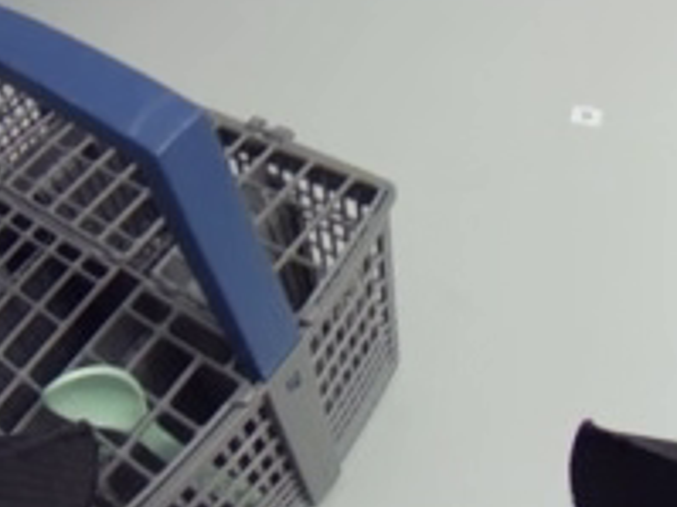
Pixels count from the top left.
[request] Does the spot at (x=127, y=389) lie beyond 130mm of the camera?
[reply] yes
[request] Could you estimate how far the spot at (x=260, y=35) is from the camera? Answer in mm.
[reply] Looks like 523mm.
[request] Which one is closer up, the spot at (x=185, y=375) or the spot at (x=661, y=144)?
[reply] The spot at (x=185, y=375) is closer to the camera.
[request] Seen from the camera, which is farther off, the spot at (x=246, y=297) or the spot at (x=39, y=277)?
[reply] The spot at (x=39, y=277), I'd say.
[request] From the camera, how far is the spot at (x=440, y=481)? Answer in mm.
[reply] The depth is 318mm.
